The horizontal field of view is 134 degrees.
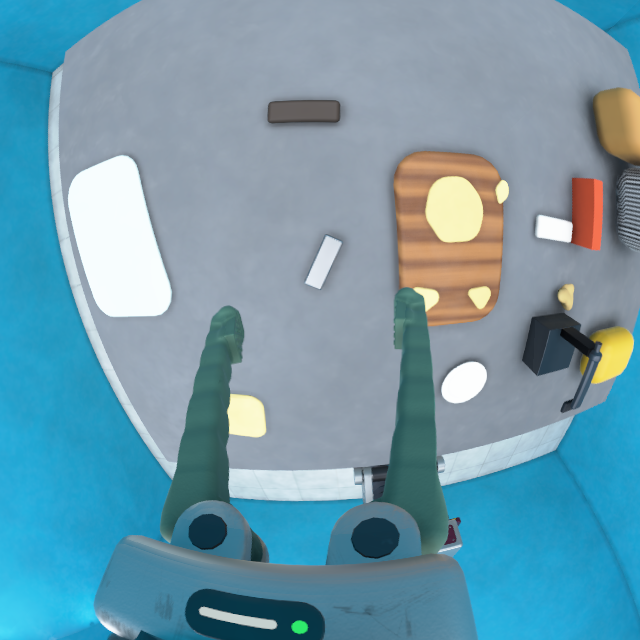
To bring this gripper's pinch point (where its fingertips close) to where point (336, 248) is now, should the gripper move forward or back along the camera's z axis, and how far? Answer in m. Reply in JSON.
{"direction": "forward", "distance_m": 0.201}

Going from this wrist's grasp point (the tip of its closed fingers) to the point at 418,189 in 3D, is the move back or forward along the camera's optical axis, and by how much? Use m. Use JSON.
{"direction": "forward", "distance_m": 0.153}

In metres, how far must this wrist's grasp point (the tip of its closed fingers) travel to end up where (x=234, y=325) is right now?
0.053

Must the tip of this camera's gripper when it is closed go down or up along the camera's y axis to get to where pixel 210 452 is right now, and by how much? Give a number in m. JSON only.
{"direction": "down", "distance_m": 0.042}

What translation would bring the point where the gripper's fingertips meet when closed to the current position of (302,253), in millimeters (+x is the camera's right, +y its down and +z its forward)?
(-23, -92, 215)

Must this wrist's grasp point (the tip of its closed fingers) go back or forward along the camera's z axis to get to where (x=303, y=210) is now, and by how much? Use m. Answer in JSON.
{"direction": "forward", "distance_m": 0.189}

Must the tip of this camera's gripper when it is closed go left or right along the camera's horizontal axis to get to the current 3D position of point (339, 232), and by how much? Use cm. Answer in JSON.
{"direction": "right", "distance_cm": 3.0}

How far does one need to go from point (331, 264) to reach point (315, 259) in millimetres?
24

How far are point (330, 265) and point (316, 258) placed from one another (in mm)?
22

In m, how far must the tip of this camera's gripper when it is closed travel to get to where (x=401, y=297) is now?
0.054

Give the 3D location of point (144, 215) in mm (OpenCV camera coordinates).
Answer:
(-284, -169, 357)

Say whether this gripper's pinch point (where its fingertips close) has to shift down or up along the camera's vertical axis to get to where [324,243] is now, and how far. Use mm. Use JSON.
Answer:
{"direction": "up", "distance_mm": 103}

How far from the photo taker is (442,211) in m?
0.333

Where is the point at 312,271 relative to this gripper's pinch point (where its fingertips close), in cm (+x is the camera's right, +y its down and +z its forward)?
(-0.9, -6.5, 21.5)

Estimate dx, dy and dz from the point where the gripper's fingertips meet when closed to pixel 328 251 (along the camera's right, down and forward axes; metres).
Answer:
(0.014, -0.092, 0.203)

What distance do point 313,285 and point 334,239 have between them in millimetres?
74

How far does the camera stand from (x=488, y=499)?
158.4 centimetres

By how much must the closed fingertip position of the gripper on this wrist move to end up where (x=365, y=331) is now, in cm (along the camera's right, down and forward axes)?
(7.5, 2.3, 26.3)

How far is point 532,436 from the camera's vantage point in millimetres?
1623

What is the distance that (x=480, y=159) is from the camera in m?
0.300
